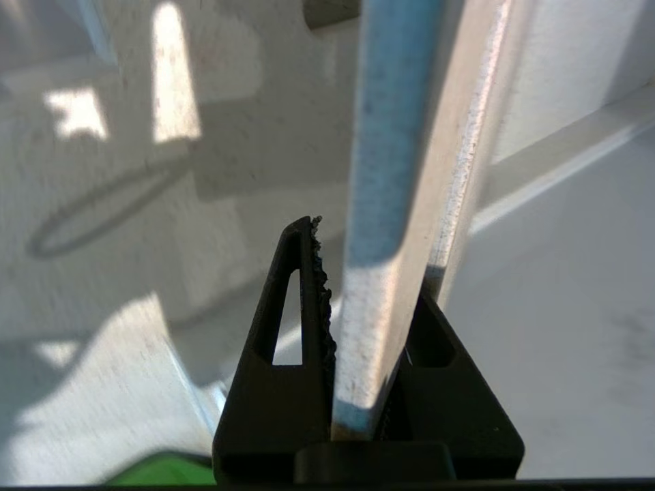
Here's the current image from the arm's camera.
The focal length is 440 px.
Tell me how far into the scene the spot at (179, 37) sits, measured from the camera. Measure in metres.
About 0.178 m

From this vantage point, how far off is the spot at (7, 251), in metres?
About 0.199 m

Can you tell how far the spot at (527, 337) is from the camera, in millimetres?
About 315 mm

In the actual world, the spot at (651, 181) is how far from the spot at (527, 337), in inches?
About 9.4 in

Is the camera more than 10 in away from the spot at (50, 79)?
No

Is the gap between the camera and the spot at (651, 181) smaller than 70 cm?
Yes

